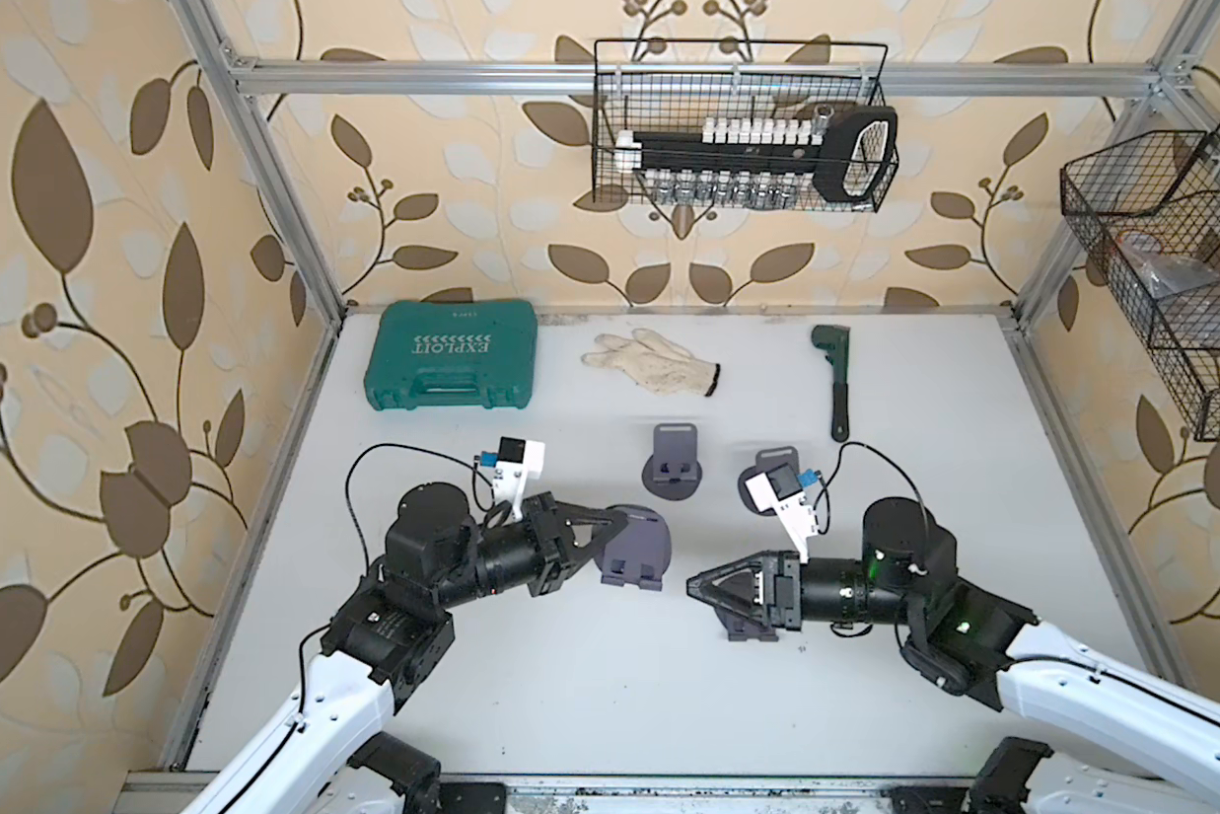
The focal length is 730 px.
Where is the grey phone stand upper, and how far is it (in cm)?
(783, 460), 95.7 cm
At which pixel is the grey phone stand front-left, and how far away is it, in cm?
(640, 554), 70.1 cm
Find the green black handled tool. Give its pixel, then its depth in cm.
(836, 339), 116.7 cm
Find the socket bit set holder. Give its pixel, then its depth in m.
(841, 154), 0.838 m
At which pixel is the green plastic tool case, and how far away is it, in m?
(456, 353), 1.103 m
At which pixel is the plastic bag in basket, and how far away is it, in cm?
(1191, 292), 70.5 cm
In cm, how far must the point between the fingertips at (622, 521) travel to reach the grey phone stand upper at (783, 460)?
31.8
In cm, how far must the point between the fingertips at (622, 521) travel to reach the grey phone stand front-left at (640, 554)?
3.8
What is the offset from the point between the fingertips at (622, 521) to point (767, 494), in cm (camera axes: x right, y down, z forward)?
13.6, -3.3, -4.3
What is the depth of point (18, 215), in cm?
64.3
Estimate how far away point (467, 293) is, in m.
1.238
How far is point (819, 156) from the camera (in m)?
0.856
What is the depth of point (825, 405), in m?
1.112
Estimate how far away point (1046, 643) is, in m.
0.552
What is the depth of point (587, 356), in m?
1.166
